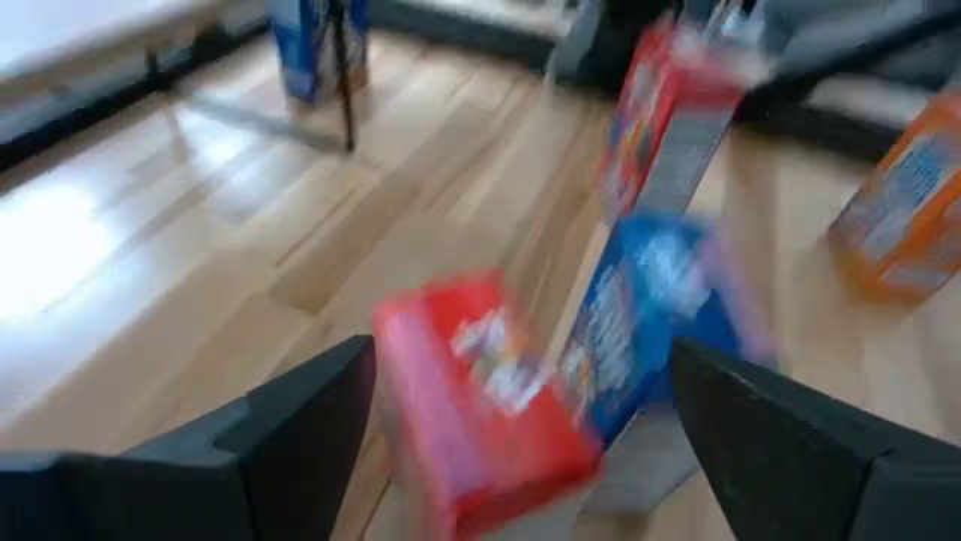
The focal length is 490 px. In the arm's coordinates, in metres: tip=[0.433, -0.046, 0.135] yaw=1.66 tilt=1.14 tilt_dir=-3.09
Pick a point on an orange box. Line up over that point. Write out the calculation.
Orange box: at (895, 227)
Going straight down, the gripper lands at: (515, 412)
Error right in the image ≈ 0.267 m
Error up in the image ≈ 0.183 m
Image right, in the arm's axes = (cos(yaw), sin(yaw)) = (cos(1.66), sin(1.66)) = (-0.089, 0.996)
Image up, in the arm's axes = (-sin(yaw), cos(yaw)) = (-0.996, -0.089)
Move = error right * image right + error up * image up = 0.267 * (-0.089, 0.996) + 0.183 * (-0.996, -0.089) = (-0.206, 0.250) m
New position = tip + move = (0.433, -0.046) + (-0.206, 0.250) = (0.227, 0.204) m
Distance to move = sqrt((-0.206)^2 + 0.250^2) = 0.324 m
Already lined up (within 0.02 m)? 0.324 >= 0.02, so no
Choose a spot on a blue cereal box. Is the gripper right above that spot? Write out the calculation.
Blue cereal box: at (305, 27)
Going straight down, the gripper lands at: (515, 412)
Error right in the image ≈ -0.153 m
Error up in the image ≈ 0.357 m
Image right, in the arm's axes = (cos(yaw), sin(yaw)) = (cos(1.66), sin(1.66)) = (-0.089, 0.996)
Image up, in the arm's axes = (-sin(yaw), cos(yaw)) = (-0.996, -0.089)
Move = error right * image right + error up * image up = -0.153 * (-0.089, 0.996) + 0.357 * (-0.996, -0.089) = (-0.342, -0.184) m
New position = tip + move = (0.433, -0.046) + (-0.342, -0.184) = (0.091, -0.230) m
Distance to move = sqrt((-0.342)^2 + (-0.184)^2) = 0.388 m
Lined up (within 0.02 m)? 0.388 >= 0.02, so no
